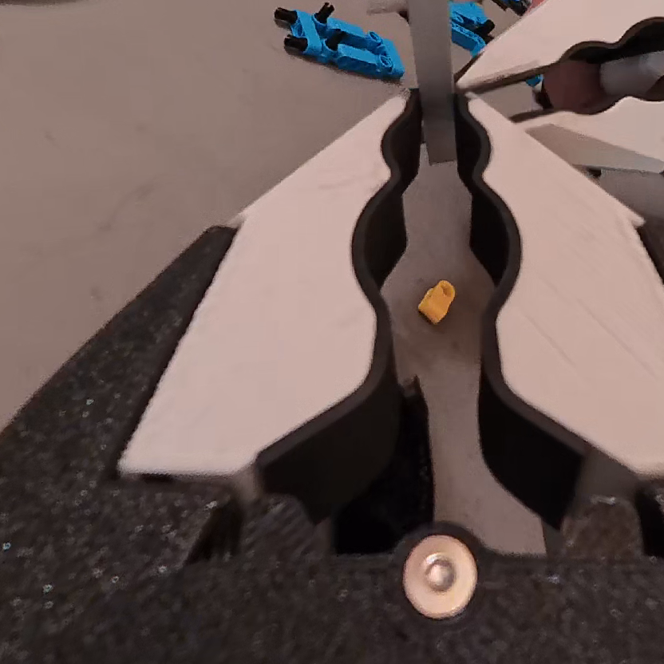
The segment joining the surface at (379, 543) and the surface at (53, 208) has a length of 11.9 centimeters.
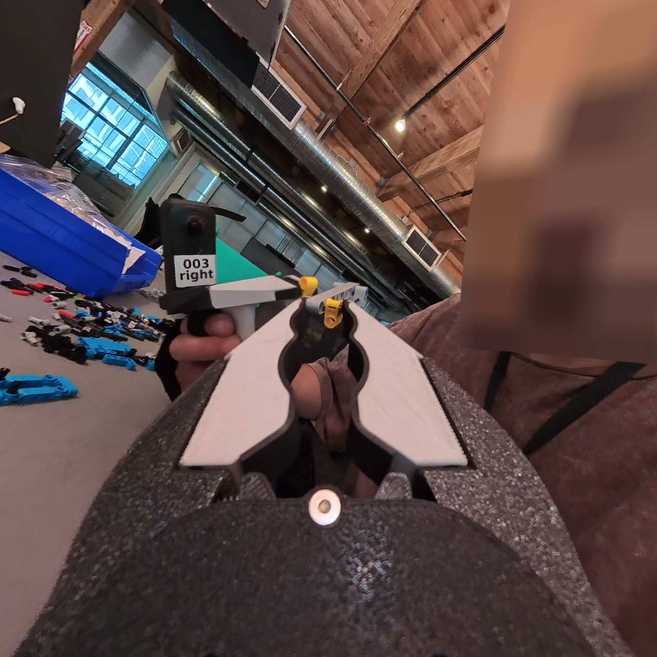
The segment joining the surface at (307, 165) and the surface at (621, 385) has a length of 414.4 centimeters.
